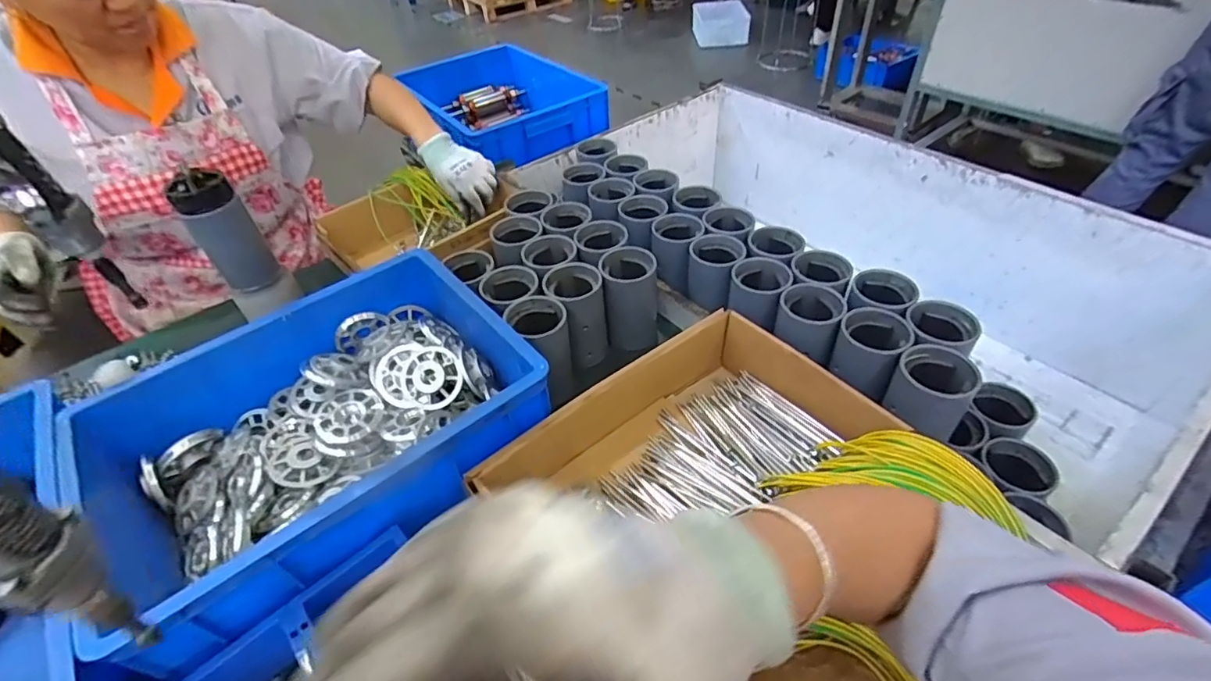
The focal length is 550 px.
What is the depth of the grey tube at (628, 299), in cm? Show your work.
Endpoints: (625, 246), (639, 351)
Actual size ≈ 14.6 cm
Apparent size = √((639 - 625)² + (351 - 246)²) = 106 px
Depth = focal length × actual size / apparent size = 550 × 14.6 / 106 = 75.8 cm
